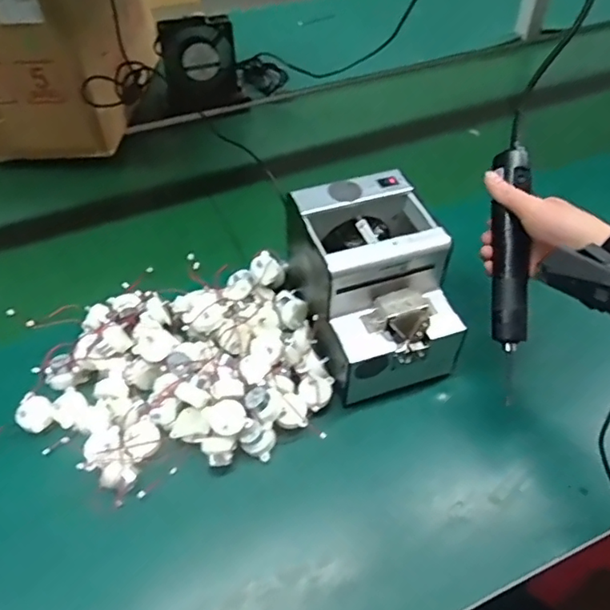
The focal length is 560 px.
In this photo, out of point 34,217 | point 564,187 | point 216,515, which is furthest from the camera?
point 564,187

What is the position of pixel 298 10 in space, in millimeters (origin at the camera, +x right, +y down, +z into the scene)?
(-14, -671, 1276)

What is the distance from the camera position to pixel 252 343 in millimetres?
577

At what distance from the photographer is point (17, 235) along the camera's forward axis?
79.6 centimetres

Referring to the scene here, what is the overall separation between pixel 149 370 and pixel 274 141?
2.107ft

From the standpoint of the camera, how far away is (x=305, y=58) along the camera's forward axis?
4.438 feet

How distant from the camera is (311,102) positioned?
106.3 centimetres

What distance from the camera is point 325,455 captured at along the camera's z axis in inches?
21.31

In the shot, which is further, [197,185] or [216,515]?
[197,185]

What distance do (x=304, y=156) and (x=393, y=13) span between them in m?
0.479

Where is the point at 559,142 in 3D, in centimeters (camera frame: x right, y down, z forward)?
(50.1, -32.1, 110.3)

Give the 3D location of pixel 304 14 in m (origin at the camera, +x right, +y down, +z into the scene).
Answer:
(-0.001, -0.661, 1.270)

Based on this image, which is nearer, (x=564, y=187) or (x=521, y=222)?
(x=521, y=222)

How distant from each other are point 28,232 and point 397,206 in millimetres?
537

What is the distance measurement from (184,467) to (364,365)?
19.5cm

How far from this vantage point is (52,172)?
876 millimetres

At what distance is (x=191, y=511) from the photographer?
0.514 m

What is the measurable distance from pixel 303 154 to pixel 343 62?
1.841 ft

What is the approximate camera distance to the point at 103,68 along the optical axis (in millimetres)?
888

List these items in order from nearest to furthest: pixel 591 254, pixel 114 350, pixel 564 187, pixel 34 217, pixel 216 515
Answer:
pixel 591 254 < pixel 216 515 < pixel 114 350 < pixel 34 217 < pixel 564 187

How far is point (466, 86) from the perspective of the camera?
1347mm

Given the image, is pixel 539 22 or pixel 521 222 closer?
pixel 521 222

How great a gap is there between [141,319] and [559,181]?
92.5 centimetres
